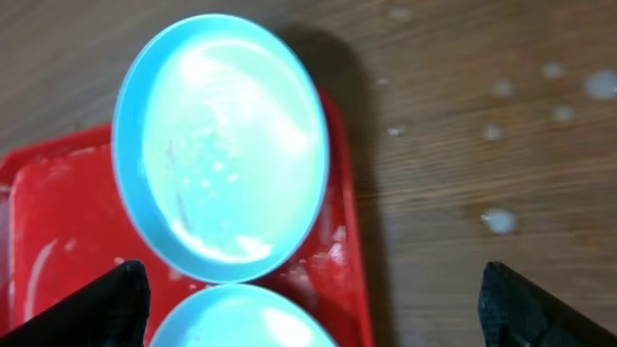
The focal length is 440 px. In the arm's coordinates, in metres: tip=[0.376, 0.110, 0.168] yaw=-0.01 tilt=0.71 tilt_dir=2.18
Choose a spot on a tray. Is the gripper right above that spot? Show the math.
Tray: pixel (64, 236)
Going straight down, the gripper lands at: (450, 220)
Offset right in the image ≈ -0.353 m
Offset up in the image ≈ -0.033 m
Image right, in the arm's axes = (cos(yaw), sin(yaw)) = (cos(-0.01), sin(-0.01)) = (1.000, -0.010)
Image up, in the arm's axes = (-sin(yaw), cos(yaw)) = (0.010, 1.000)
Move = offset right × image right + offset up × image up = -0.353 × (1.000, -0.010) + (-0.033) × (0.010, 1.000) = (-0.353, -0.029) m
New position = tip + move = (0.376, 0.110) + (-0.353, -0.029) = (0.023, 0.081) m
Length of the move = √((-0.353)² + (-0.029)²) = 0.354 m
Lined up (within 0.02 m)? 0.354 ≥ 0.02, so no
